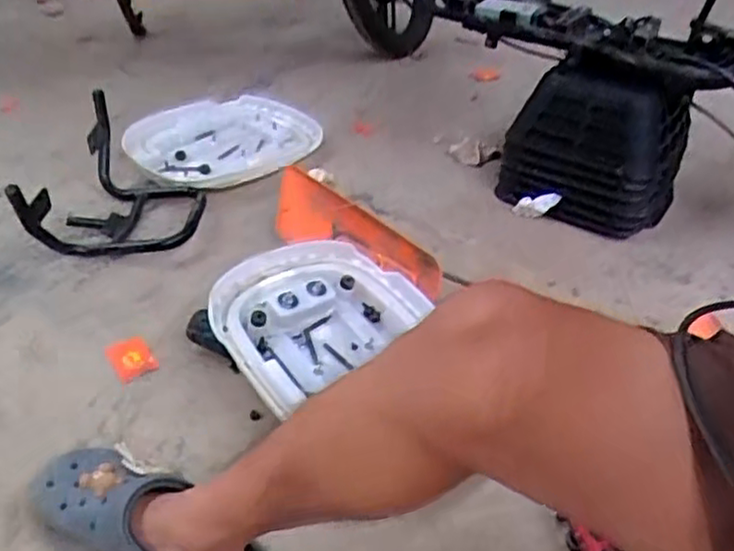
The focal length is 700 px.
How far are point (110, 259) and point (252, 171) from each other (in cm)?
34.7

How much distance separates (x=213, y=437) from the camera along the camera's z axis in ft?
2.659

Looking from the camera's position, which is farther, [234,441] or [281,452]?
[234,441]

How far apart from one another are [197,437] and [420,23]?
1.396 m

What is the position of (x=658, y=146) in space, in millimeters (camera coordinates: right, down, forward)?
(476, -211, 1144)

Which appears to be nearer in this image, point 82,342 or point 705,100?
point 82,342

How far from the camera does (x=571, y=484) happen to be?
0.391 metres

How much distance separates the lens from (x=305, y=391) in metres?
0.812

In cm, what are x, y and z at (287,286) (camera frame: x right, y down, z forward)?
(-10.3, 1.4, 90.5)

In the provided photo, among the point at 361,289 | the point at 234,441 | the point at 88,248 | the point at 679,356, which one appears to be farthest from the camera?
the point at 88,248

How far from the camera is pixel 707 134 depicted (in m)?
1.409

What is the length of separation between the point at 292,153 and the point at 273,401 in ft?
2.267

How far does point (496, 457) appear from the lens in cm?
39.6

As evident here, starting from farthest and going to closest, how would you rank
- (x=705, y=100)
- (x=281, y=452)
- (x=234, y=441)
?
(x=705, y=100), (x=234, y=441), (x=281, y=452)

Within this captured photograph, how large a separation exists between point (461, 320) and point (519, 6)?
0.941 m

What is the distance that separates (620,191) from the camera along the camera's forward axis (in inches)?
44.92

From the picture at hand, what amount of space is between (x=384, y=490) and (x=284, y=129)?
1.029 m

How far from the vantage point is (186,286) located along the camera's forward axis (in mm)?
1029

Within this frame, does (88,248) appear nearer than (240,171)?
Yes

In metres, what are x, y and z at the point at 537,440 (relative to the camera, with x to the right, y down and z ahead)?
(0.092, 0.089, 0.378)

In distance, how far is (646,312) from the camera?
1089 mm

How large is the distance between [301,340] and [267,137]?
0.654 metres

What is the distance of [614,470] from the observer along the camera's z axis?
0.378 metres
